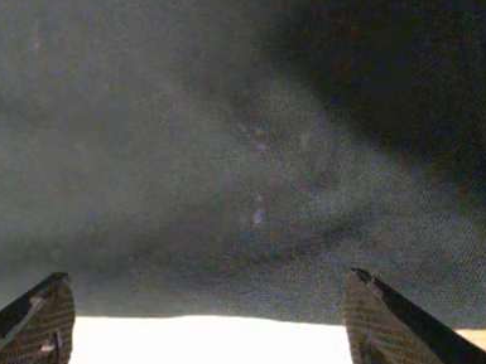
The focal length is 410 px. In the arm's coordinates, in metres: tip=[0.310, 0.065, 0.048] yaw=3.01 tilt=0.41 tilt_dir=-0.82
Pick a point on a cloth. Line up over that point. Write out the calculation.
Cloth: pixel (183, 119)
Going straight down, the gripper lands at: (259, 221)
Gap right in the image ≈ -0.028 m
Gap up in the image ≈ 0.038 m
Image right, in the arm's axes = (cos(yaw), sin(yaw)) = (cos(3.01), sin(3.01)) = (-0.991, 0.131)
Image up, in the arm's axes = (-sin(yaw), cos(yaw)) = (-0.131, -0.991)
Move = gap right × image right + gap up × image up = -0.028 × (-0.991, 0.131) + 0.038 × (-0.131, -0.991) = (0.023, -0.041) m
Goal = tip + move = (0.310, 0.065) + (0.023, -0.041) = (0.333, 0.024) m
Length of the move = √(0.023² + (-0.041)²) = 0.047 m
Lined up already (within 0.02 m)? 0.047 ≥ 0.02, so no
